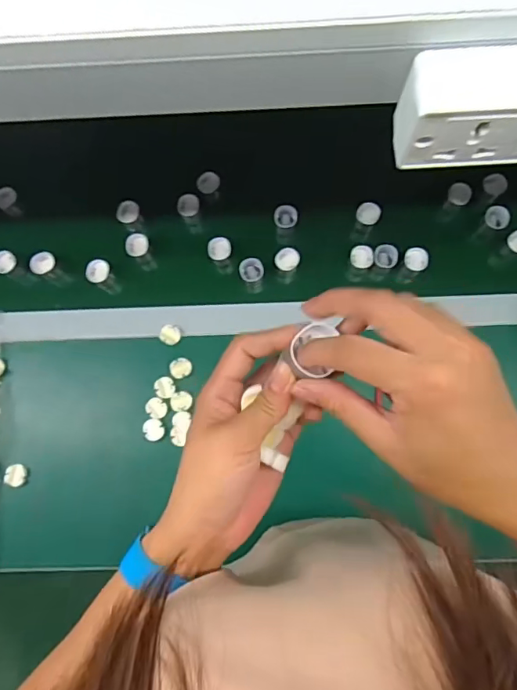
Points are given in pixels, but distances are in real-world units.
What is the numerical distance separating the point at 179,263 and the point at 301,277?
7.03 inches

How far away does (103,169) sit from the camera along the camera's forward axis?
0.701 metres

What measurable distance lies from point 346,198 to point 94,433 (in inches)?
18.78

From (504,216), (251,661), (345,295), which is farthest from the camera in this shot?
(504,216)

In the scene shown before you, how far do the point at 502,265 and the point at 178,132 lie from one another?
19.73 inches

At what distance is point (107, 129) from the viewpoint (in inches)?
26.80

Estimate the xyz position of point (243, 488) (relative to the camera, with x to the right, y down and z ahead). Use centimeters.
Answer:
(-0.8, 7.9, 28.5)

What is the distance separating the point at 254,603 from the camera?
22.3 centimetres

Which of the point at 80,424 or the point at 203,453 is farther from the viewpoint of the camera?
the point at 80,424

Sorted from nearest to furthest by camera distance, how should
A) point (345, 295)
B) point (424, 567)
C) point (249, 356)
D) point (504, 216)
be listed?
point (424, 567) < point (345, 295) < point (249, 356) < point (504, 216)

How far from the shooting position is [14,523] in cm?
67.9

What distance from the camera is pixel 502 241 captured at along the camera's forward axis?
684 millimetres

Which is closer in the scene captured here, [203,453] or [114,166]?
[203,453]

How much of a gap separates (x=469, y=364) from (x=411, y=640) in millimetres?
118

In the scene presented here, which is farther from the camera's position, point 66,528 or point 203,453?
point 66,528

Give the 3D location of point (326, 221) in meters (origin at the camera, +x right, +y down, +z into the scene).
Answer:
(0.097, -0.177, 0.740)

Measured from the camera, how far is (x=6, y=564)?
26.48 inches

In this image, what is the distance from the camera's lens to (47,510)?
686mm

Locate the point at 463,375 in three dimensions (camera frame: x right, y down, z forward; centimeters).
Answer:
(9.3, 1.4, 23.4)

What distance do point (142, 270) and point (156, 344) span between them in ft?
0.412

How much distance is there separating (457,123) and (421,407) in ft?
0.422

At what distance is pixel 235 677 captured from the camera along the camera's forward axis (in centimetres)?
18.9

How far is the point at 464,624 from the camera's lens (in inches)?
7.74
